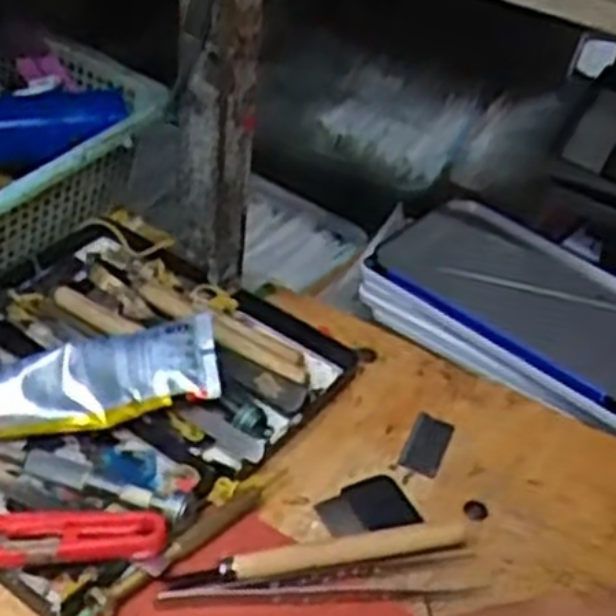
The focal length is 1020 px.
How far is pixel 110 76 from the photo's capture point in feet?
1.911

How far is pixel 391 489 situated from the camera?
1.522 ft

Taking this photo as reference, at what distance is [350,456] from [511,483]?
7.5cm

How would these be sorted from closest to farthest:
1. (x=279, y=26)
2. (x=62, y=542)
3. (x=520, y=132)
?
(x=62, y=542) → (x=520, y=132) → (x=279, y=26)

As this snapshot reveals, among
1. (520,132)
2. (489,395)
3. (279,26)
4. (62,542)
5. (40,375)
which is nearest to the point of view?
(62,542)

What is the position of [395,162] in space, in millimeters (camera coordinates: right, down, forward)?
(69, -116, 825)

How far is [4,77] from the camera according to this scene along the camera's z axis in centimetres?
62.2

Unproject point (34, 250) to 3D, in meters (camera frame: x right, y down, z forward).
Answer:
(-0.145, -0.031, 0.534)

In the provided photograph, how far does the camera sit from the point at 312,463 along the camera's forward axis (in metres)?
0.471

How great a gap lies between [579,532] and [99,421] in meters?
0.220

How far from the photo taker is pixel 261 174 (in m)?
0.808

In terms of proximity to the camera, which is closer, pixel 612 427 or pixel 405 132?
pixel 612 427

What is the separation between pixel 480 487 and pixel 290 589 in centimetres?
11.2

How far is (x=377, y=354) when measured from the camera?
53.2cm

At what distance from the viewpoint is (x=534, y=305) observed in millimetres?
576

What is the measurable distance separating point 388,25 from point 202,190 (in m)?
0.377

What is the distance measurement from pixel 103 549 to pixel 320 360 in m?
0.164

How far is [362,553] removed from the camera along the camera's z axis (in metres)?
0.425

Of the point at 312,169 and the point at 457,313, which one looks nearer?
the point at 457,313

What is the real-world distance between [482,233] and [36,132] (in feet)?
0.862

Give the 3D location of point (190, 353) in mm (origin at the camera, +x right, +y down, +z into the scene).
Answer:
(-53, 20, 455)

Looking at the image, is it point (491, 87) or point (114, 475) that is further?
point (491, 87)

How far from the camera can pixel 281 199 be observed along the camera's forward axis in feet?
2.567
